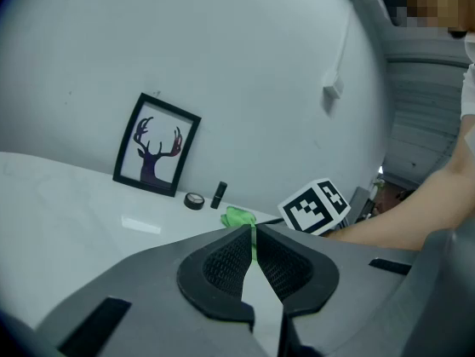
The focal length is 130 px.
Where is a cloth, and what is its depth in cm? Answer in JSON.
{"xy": [235, 216], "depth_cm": 27.9}
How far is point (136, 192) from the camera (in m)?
0.225
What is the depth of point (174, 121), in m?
0.266
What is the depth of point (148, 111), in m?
0.231
